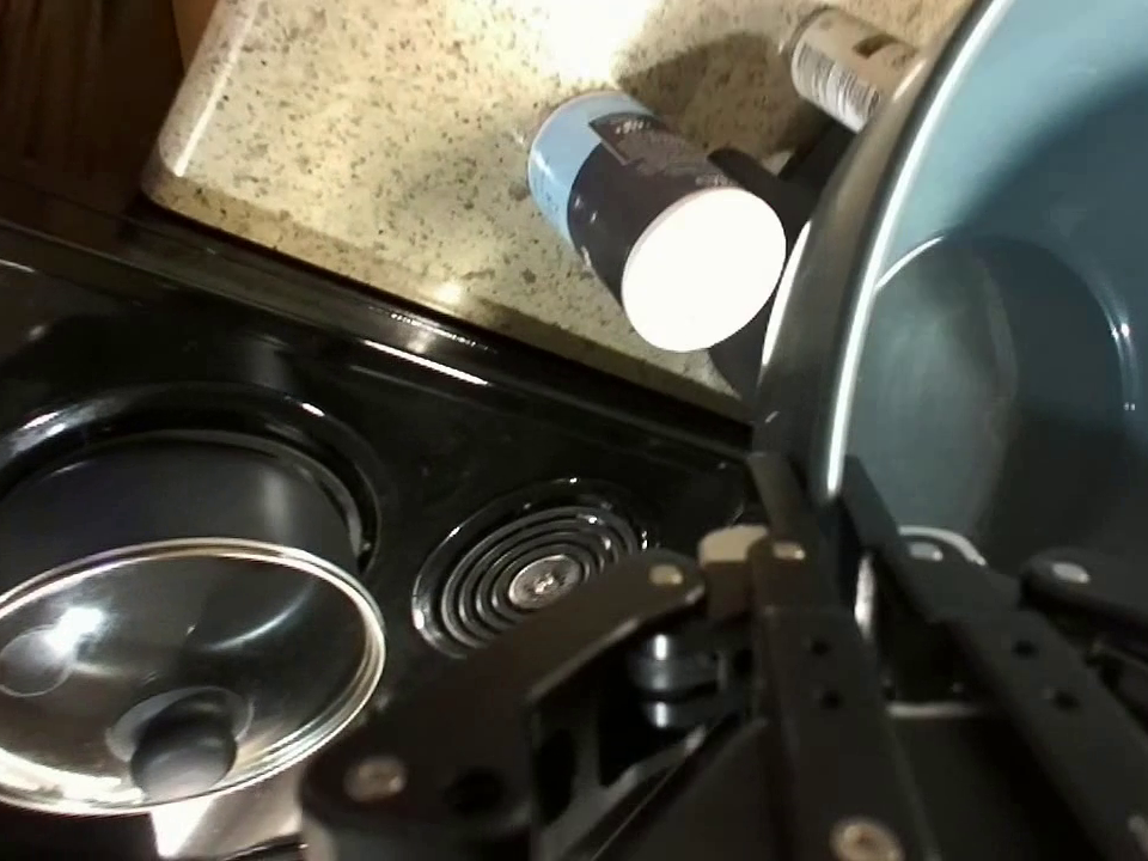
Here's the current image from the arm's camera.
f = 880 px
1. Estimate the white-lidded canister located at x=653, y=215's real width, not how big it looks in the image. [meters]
Around 0.079m.
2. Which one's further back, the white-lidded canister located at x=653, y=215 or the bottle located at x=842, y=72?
The bottle.
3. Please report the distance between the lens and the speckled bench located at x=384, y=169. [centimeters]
Around 46.4cm.
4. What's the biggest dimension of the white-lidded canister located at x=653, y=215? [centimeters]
Around 15.8cm.
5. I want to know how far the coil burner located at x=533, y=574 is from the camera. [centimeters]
Around 62.0cm.
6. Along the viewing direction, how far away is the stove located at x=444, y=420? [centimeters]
Around 51.4cm.
